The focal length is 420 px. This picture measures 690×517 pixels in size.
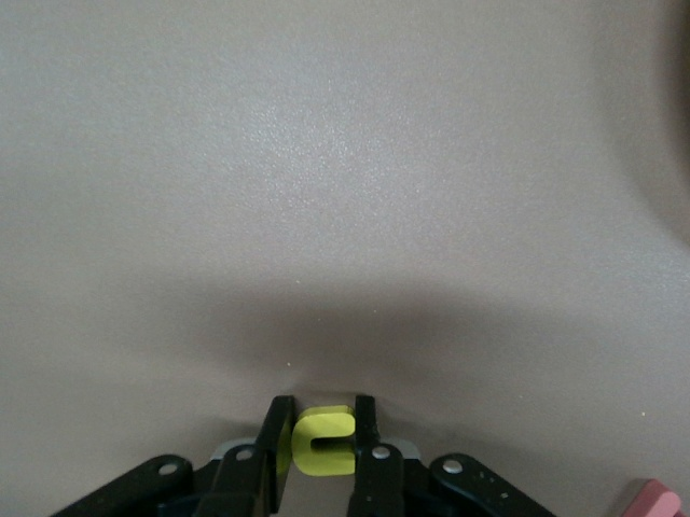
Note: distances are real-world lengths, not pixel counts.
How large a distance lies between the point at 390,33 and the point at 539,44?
0.053 meters

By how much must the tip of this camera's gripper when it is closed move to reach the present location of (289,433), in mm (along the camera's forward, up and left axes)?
(-16, 2, 11)

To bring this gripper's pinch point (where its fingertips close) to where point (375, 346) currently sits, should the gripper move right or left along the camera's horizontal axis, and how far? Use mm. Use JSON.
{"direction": "right", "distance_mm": 20}

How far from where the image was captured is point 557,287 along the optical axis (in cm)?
15.2

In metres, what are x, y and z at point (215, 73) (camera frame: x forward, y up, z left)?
(0.148, 0.068, 0.048)

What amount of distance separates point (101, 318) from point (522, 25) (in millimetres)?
185

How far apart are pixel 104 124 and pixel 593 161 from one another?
0.177 meters

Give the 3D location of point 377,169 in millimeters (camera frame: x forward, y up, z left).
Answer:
(150, 34, -11)

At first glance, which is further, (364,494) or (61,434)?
(61,434)

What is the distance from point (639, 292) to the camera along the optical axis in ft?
0.500

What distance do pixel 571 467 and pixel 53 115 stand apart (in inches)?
9.13

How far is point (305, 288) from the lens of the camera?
0.501 feet

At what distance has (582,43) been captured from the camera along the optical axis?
5.77 inches

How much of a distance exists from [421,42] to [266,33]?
5.5cm

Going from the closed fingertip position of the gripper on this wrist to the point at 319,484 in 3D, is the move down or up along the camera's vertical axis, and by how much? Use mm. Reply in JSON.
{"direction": "down", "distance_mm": 21}

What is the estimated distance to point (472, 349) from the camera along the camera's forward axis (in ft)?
0.505

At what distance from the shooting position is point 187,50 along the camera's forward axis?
0.485ft

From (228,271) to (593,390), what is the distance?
0.468ft

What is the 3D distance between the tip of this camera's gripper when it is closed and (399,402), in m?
0.032

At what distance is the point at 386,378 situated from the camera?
0.155 metres

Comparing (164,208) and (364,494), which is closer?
(364,494)

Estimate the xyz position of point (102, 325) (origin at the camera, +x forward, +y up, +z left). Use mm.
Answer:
(154, -23, 91)

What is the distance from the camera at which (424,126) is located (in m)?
0.149

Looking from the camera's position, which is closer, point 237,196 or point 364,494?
point 364,494

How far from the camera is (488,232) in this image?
151mm
